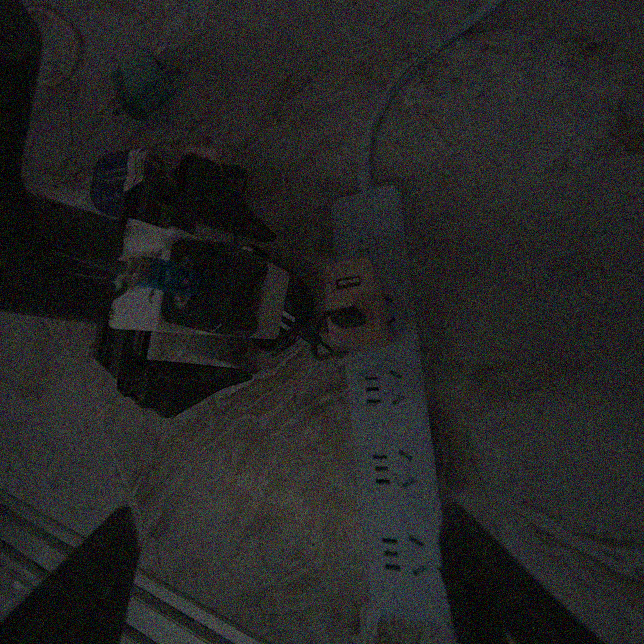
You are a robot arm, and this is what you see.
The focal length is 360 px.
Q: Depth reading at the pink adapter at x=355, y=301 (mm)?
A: 176
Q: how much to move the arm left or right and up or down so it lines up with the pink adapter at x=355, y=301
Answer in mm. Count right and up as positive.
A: (+31, +17)
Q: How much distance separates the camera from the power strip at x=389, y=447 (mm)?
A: 205
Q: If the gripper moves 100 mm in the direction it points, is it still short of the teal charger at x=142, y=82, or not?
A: Yep
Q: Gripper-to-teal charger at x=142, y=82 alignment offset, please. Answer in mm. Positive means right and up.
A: (-136, +121)
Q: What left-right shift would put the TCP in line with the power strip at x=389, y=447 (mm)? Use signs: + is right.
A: +56
